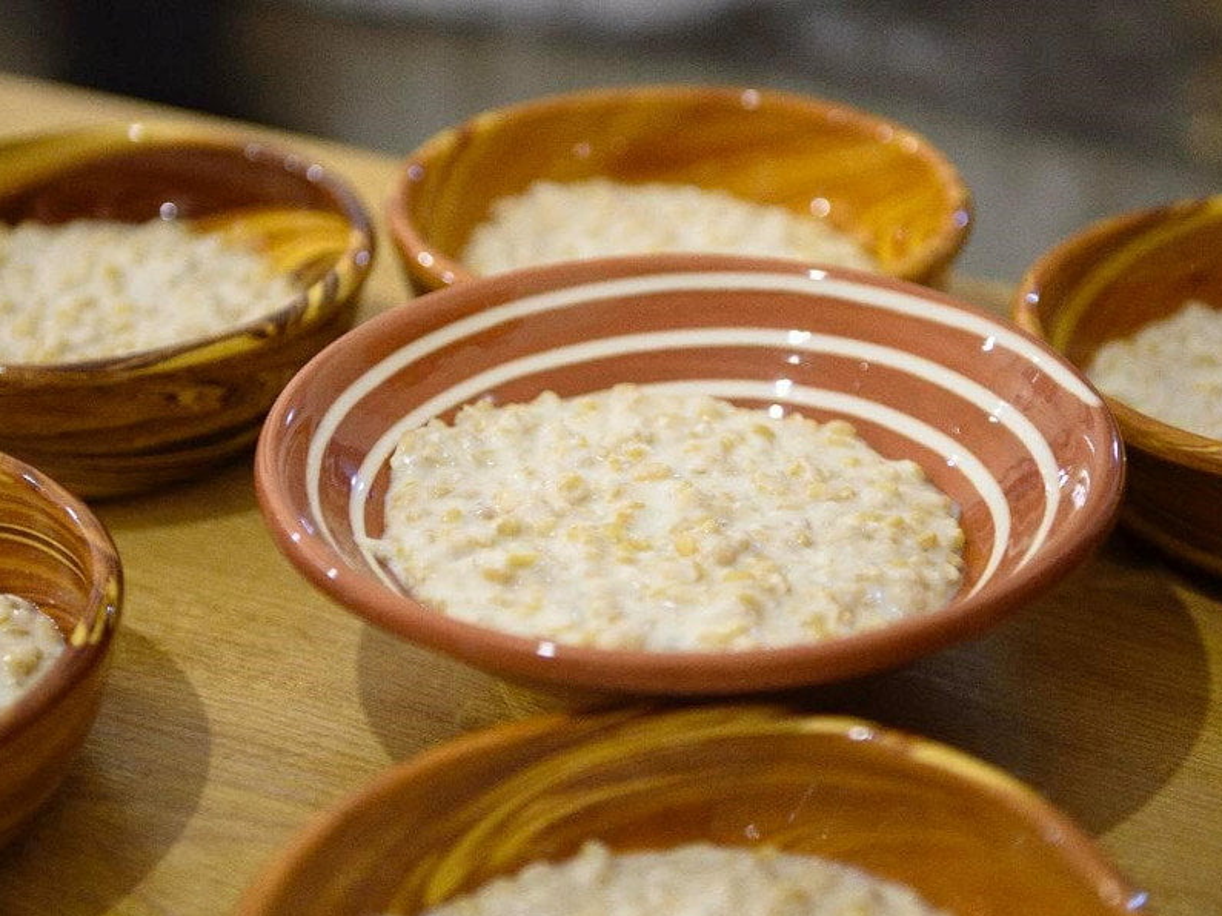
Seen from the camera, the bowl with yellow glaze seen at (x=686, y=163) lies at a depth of 61 cm.
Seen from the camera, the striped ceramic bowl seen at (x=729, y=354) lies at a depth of 47 cm.
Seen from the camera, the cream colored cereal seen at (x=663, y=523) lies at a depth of 41 cm.
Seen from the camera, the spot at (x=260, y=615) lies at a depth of 45 cm.
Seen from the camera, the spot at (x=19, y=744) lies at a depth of 36 cm.
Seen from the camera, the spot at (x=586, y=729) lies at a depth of 37 cm.
